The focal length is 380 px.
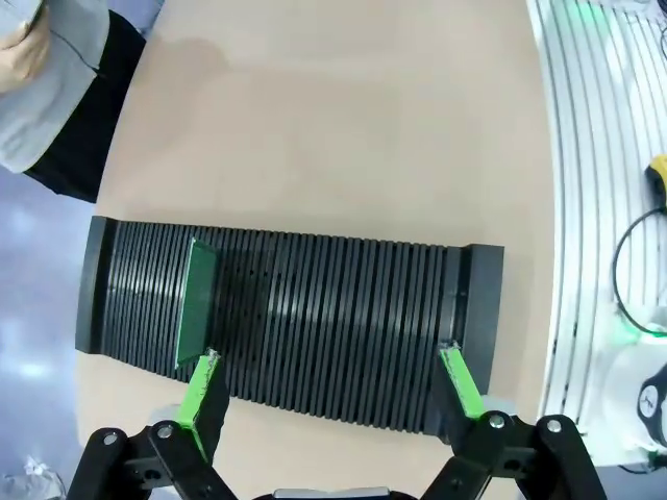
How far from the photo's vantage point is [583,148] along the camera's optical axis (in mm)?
481

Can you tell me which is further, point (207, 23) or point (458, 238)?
point (207, 23)

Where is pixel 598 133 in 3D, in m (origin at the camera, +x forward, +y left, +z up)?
(0.476, -0.425, 0.195)

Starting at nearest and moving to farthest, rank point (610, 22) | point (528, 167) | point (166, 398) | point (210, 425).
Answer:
point (210, 425), point (528, 167), point (166, 398), point (610, 22)

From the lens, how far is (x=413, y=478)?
1.049 feet

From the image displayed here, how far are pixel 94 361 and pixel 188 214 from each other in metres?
0.245

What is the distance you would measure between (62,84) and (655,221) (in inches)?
38.84

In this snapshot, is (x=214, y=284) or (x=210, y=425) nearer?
(x=210, y=425)

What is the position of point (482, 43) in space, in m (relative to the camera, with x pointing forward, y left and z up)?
(0.385, -0.182, 0.259)

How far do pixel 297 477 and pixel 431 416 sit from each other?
0.516ft

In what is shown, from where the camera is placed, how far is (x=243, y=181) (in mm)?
425

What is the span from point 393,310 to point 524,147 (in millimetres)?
224

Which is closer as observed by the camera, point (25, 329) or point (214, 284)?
point (214, 284)

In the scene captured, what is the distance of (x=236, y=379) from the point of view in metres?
0.368

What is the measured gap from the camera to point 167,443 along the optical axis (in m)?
0.086

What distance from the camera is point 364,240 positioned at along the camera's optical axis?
1.178 ft

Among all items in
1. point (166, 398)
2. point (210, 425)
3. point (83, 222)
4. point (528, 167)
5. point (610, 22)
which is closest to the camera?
point (210, 425)

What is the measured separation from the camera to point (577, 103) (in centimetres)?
49.2

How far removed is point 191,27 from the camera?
49.5 cm

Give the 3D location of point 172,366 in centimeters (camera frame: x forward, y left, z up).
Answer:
(38.6, 18.0, -12.4)

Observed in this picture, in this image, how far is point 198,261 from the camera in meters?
0.350

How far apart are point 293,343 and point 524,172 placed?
0.294 metres

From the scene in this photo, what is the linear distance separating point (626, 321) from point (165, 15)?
884 millimetres
